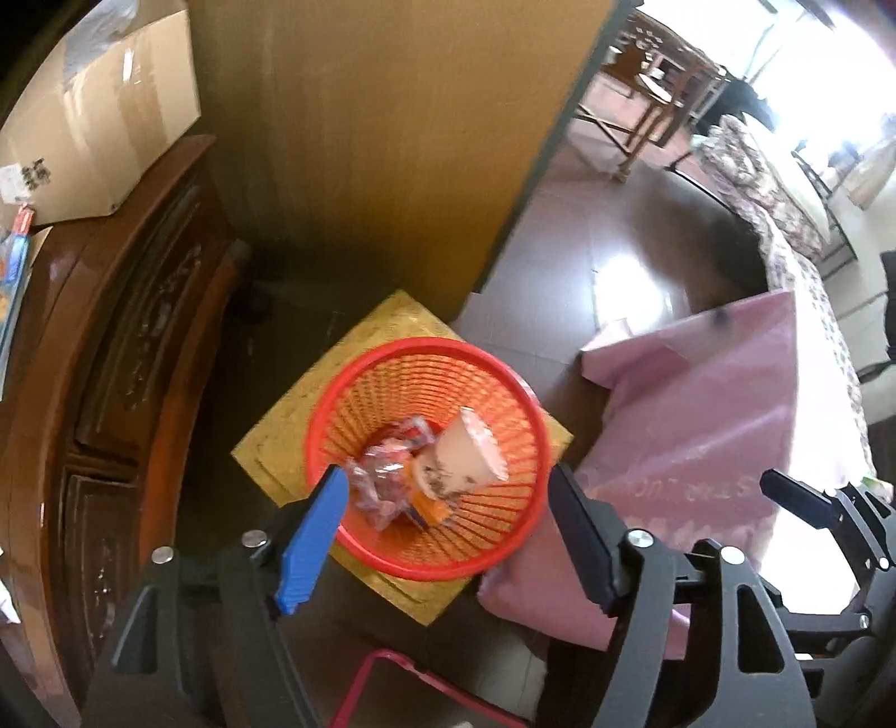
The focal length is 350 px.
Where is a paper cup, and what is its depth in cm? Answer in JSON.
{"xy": [465, 461], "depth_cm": 33.8}
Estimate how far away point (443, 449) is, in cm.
35.3
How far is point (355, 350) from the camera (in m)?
0.484
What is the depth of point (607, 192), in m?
1.043
